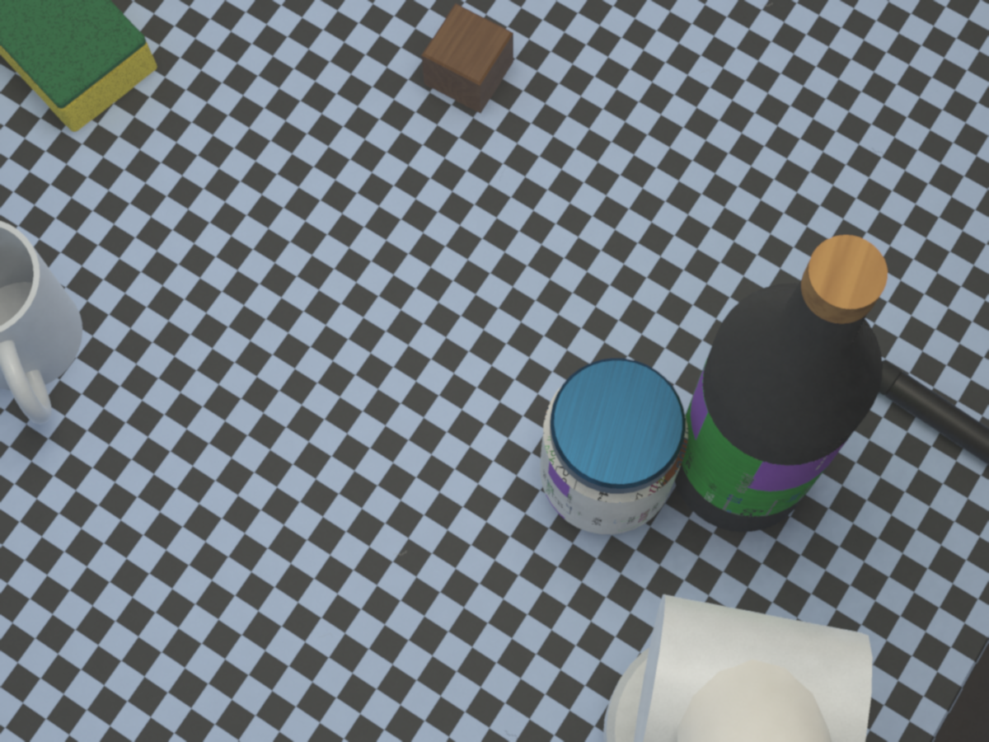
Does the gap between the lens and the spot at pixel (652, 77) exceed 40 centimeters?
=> Yes
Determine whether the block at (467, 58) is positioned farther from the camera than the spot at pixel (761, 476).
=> Yes
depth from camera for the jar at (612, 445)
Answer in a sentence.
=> It's 81.8 centimeters away.
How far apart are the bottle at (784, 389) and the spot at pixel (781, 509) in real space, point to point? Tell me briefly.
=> Roughly 17.2 centimeters.
